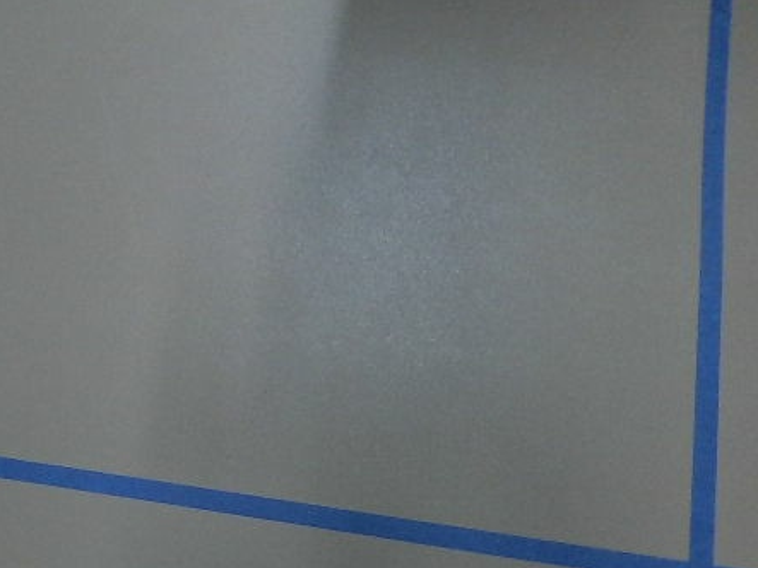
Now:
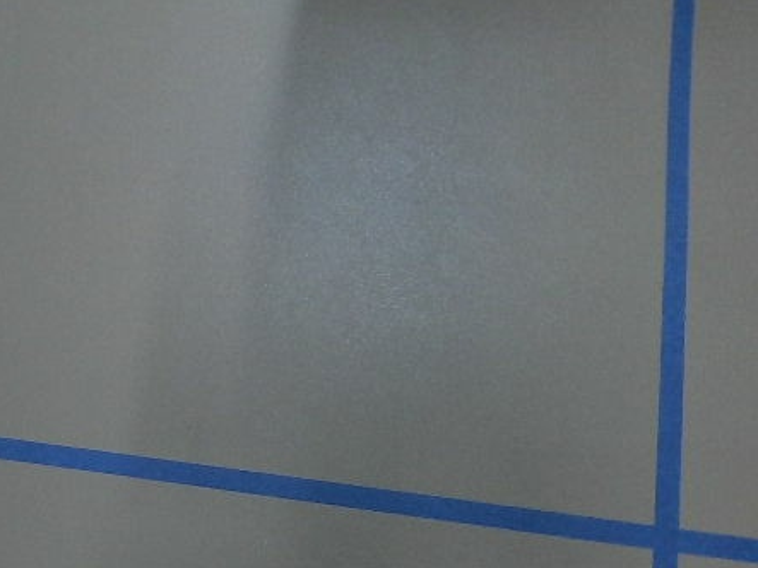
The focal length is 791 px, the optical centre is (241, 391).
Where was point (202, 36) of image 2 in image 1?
[242, 72]
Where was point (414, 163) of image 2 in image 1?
[451, 198]
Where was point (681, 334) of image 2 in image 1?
[716, 371]
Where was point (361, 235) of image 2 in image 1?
[398, 268]
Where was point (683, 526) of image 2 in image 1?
[718, 562]
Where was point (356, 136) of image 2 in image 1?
[393, 171]
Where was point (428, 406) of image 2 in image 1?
[463, 439]
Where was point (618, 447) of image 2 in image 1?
[652, 482]
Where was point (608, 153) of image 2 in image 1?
[643, 190]
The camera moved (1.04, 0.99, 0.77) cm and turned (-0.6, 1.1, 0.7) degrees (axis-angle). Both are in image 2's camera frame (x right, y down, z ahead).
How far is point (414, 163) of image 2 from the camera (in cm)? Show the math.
In image 1: (451, 198)
Lens distortion: small
Without the rotation = (451, 198) rotated by (0.6, -1.1, -0.7) degrees = (433, 188)
Disparity in y = 188 - 163 = 25 px
Pixels from centre = 188 - 391 = -203 px
Depth = (focal length * move down - pixels from centre * move ahead) / disparity = (791 * 0.99 - (-203) * 0.77) / 25 = (783.09 - (-156.31)) / 25 = 939.4 / 25 = 37.6 cm
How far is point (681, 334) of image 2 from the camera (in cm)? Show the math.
In image 1: (716, 371)
Lens distortion: small
Without the rotation = (716, 371) rotated by (0.6, -1.1, -0.7) degrees = (695, 357)
Disparity in y = 357 - 334 = 23 px
Pixels from centre = 357 - 391 = -34 px
Depth = (focal length * move down - pixels from centre * move ahead) / disparity = (791 * 0.99 - (-34) * 0.77) / 23 = (783.09 - (-26.18)) / 23 = 809.27 / 23 = 35.2 cm
